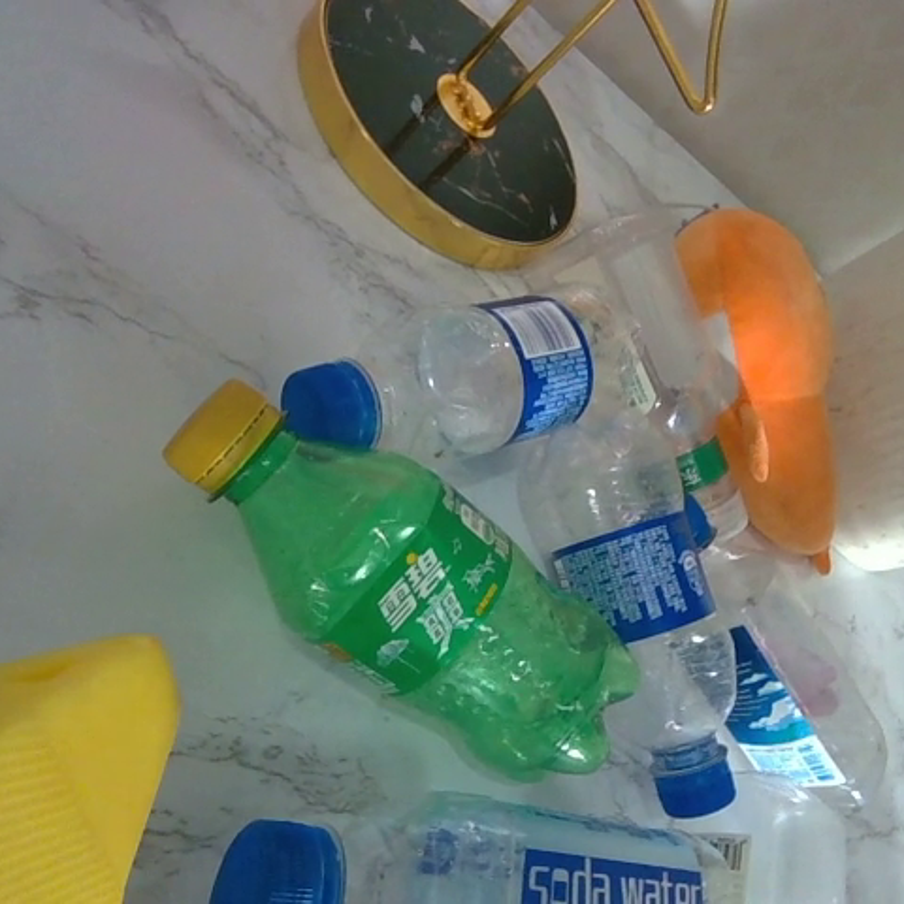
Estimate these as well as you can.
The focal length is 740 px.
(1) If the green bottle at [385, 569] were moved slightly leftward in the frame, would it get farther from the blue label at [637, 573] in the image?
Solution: Yes.
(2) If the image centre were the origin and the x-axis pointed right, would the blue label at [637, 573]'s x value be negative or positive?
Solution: Positive.
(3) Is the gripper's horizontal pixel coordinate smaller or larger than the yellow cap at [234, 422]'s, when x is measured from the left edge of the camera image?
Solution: Larger.
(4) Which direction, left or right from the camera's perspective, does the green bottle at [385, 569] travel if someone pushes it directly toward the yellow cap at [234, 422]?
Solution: Left.
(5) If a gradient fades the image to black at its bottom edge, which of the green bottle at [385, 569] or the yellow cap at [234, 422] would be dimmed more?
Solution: The green bottle.
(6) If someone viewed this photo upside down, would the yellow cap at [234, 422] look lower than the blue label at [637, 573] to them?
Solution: Yes.
